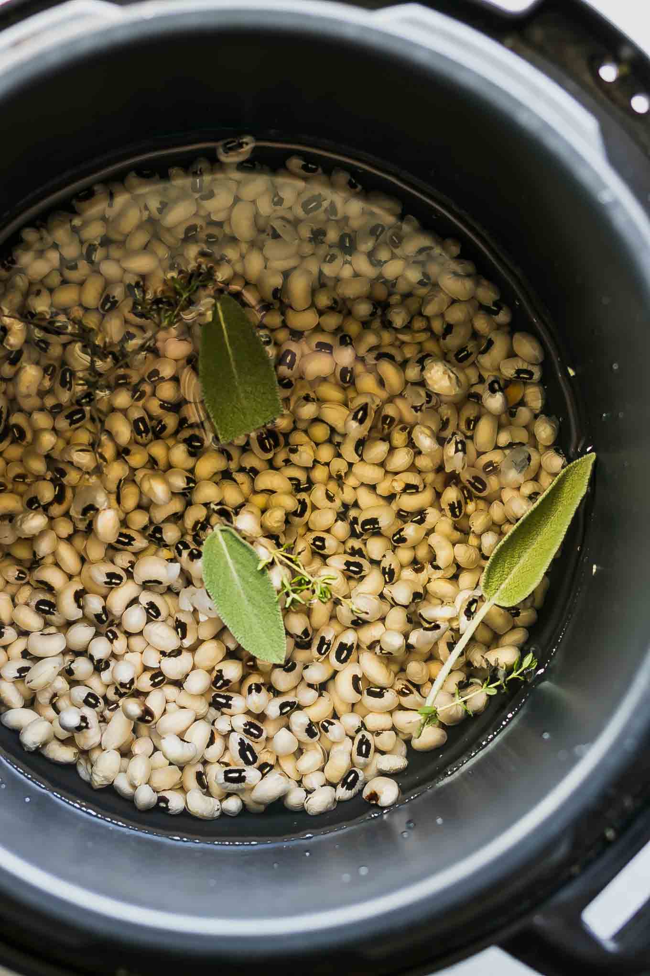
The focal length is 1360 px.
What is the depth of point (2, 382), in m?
0.438
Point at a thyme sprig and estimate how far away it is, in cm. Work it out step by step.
Position in the image: (485, 687)
Edges: (415, 734), (536, 661)
Size in pixels = sqrt((536 - 415)^2 + (734 - 661)^2) = 141 px
Real size: about 4.5 cm
Distance = focal length * real size / size in pixels = 1360 * 4.5 / 141 = 43.4 cm
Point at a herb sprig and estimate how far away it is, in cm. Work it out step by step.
Position in the image: (524, 553)
Edges: (425, 705), (592, 454)
Size in pixels = sqrt((592 - 425)^2 + (705 - 454)^2) = 301 px
Real size: about 9.2 cm
Distance = focal length * real size / size in pixels = 1360 * 9.2 / 301 = 41.6 cm
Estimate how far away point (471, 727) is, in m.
0.440
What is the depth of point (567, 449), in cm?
43.8
